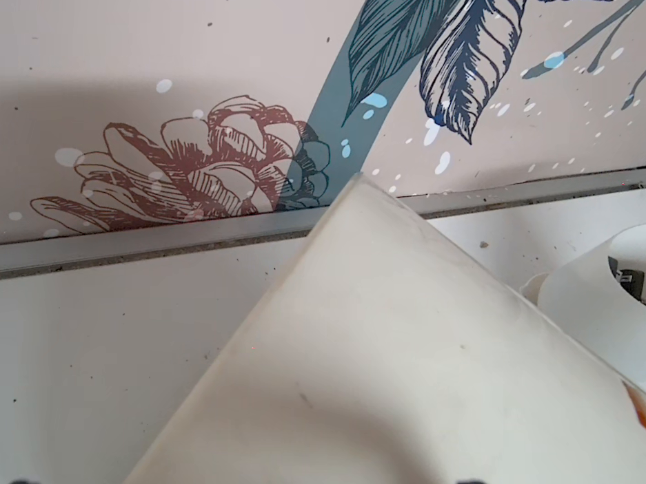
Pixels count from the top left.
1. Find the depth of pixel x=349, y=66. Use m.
It's 0.364 meters away.
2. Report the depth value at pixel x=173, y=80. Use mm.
Approximately 295 millimeters.
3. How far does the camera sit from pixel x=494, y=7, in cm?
Maybe 38.2 centimeters.
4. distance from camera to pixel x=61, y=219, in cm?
I'd say 34.5 centimeters.
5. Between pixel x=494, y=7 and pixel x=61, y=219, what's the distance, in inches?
Just about 14.7 inches.
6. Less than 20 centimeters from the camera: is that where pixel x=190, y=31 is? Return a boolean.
False
